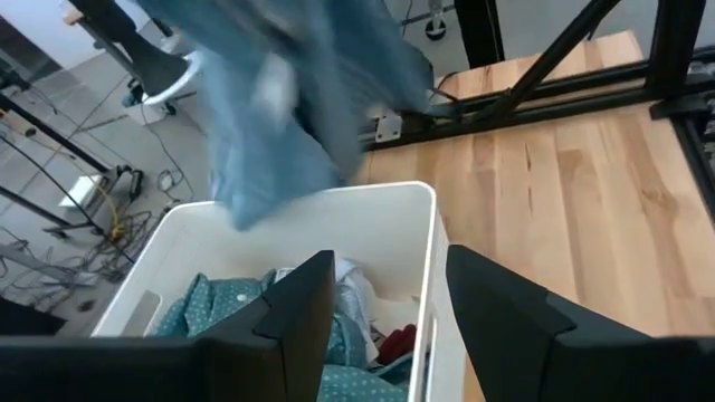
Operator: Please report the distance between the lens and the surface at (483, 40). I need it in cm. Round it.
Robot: 98 cm
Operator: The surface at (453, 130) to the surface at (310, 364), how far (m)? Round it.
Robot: 0.62 m
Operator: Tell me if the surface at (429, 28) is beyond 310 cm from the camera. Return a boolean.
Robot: false
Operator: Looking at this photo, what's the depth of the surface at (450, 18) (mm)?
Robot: 2265 mm
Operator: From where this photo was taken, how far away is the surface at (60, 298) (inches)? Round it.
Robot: 94 in
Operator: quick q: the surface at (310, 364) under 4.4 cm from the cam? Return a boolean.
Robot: false
